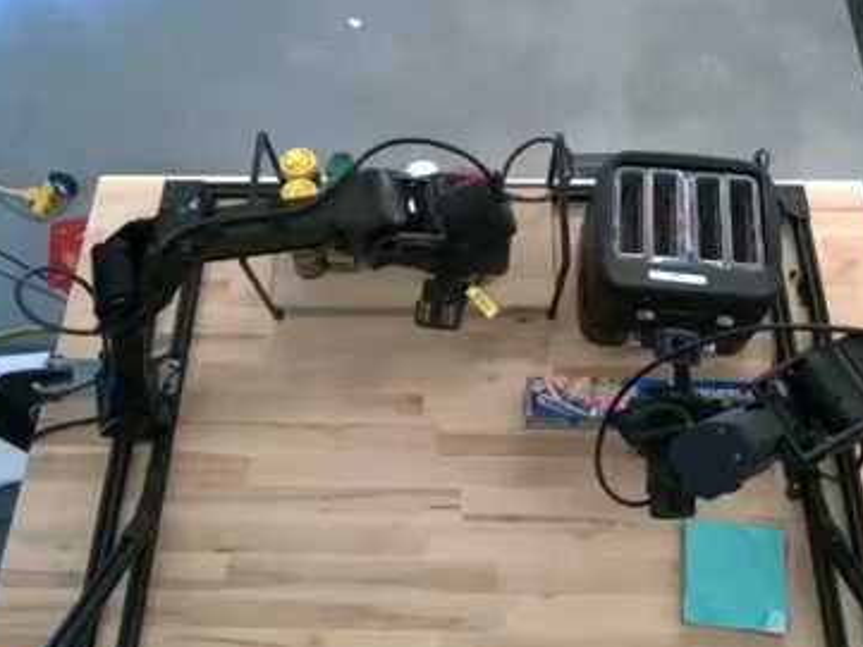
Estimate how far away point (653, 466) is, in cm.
67.1
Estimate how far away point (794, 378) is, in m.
0.621
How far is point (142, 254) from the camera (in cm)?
72.2
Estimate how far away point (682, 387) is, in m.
0.737
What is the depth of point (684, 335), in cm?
73.4
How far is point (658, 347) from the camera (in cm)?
73.1
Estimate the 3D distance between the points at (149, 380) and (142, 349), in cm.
10.9
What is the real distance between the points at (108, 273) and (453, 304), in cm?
35.7
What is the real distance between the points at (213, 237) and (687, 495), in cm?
49.8
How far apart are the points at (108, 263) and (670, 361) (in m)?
0.535
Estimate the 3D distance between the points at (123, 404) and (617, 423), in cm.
57.4
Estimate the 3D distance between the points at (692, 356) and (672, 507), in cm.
14.4
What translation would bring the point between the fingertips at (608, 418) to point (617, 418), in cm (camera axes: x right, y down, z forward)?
0.8, -0.2, -1.3
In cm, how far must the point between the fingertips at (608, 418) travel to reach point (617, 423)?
2.3
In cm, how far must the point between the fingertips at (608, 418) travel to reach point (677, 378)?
9.8
